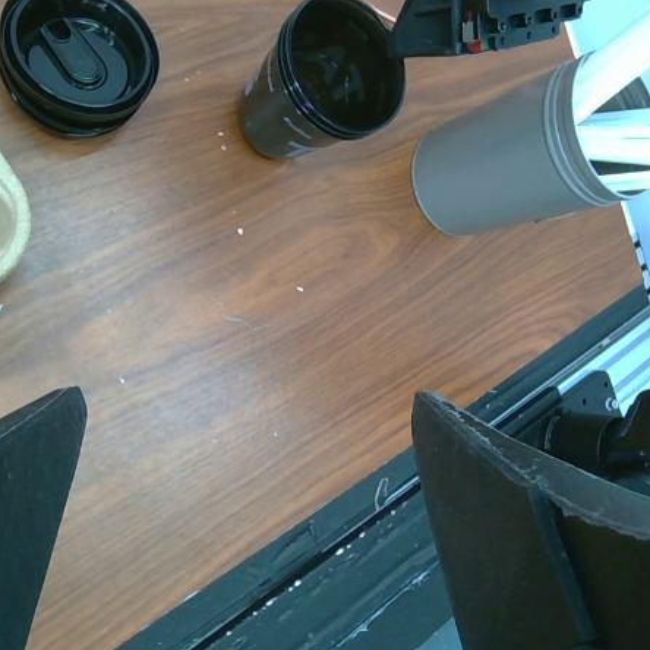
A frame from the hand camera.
- Keeping the cup where it is, which way must the lid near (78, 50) be moved to reach it, right or left?
- right
- Is the cup too wide to fit between the fingers when they open to 10 cm? Yes or no?
- no
